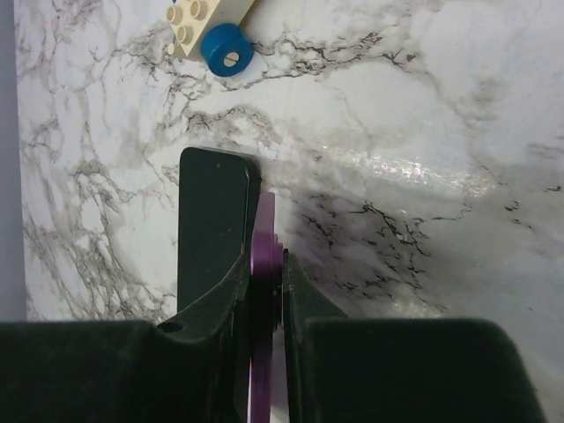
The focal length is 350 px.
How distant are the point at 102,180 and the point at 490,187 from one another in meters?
0.34

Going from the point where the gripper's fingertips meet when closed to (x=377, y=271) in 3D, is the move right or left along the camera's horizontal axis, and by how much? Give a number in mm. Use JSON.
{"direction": "right", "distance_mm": 50}

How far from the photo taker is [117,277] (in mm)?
347

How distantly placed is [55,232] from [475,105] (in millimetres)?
501

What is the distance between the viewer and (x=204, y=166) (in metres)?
0.22

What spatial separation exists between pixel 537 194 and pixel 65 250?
1.613 ft

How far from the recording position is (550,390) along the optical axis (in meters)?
0.12

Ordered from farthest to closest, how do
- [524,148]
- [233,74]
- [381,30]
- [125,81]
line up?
[125,81] > [233,74] > [381,30] > [524,148]

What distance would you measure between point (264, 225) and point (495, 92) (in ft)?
0.32

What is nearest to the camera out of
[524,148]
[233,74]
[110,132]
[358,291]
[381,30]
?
[524,148]

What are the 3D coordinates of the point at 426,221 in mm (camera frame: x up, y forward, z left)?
(-3, 147, -61)

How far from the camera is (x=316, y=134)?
17.8cm

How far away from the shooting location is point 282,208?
0.647ft

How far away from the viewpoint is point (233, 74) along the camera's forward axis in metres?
0.20

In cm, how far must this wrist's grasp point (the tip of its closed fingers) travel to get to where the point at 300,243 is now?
4.5

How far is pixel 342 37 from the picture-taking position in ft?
0.53

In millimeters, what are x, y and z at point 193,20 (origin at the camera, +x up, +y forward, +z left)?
(106, 188, 50)

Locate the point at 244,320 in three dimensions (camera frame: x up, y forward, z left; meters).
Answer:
(-0.024, 0.077, 0.009)

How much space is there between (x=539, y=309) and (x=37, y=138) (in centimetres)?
56.5

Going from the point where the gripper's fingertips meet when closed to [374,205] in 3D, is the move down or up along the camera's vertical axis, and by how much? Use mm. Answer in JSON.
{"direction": "up", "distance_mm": 23}

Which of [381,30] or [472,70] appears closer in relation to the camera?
[472,70]

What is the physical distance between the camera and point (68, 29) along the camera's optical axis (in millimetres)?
362

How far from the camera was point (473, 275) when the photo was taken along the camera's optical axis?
13.7cm

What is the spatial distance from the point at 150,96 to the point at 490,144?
244 mm

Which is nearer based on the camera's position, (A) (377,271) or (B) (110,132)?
(A) (377,271)

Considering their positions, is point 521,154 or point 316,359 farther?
point 521,154

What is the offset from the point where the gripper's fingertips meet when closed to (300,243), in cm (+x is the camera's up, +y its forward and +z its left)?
(0.3, 4.2, -1.5)
